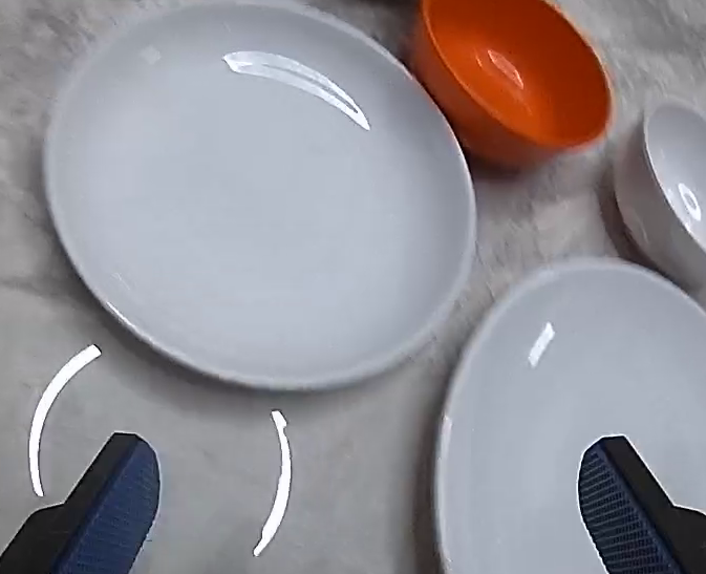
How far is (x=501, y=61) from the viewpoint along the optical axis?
335 millimetres

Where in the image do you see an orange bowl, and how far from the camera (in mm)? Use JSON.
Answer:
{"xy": [509, 85], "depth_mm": 334}

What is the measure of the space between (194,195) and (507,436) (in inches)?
6.14

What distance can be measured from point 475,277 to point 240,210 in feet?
0.36

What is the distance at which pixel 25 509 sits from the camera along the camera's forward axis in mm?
181

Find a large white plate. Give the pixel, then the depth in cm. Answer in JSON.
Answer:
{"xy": [536, 493], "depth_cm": 25.6}

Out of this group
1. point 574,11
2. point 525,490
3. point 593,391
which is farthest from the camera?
point 574,11

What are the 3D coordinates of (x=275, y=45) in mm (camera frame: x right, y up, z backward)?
(-36, 112, -283)

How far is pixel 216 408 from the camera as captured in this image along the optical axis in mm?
221

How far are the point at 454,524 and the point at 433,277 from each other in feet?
0.33

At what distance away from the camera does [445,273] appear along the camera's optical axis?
259mm

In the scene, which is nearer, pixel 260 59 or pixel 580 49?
pixel 260 59

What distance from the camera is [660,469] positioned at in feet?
0.93

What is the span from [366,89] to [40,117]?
0.479 feet

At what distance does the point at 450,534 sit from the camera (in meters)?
0.21

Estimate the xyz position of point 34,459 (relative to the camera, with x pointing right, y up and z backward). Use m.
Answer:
(-0.105, -0.057, -0.189)

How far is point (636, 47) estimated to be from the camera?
1.440ft

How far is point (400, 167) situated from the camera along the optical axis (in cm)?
28.9

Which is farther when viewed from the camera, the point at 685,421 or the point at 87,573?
the point at 685,421

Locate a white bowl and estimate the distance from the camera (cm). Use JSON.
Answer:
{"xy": [692, 190], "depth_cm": 35.9}
